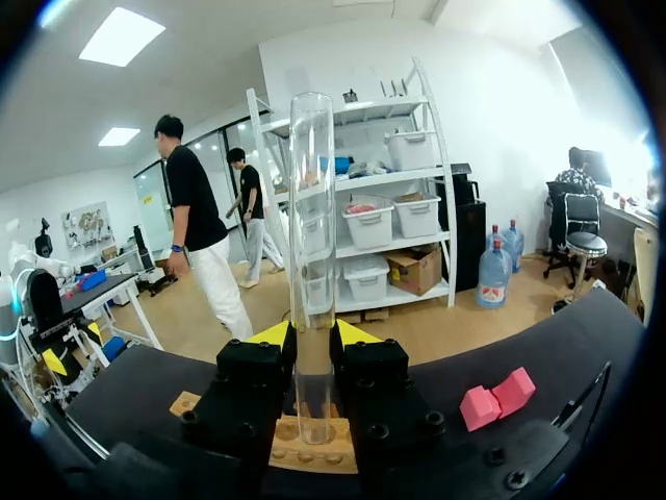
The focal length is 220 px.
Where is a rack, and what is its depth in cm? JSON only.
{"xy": [387, 108], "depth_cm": 122.6}
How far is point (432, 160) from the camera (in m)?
1.149
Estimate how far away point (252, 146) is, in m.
3.073
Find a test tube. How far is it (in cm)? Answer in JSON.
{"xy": [310, 138], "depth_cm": 9.0}
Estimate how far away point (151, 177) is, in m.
3.570
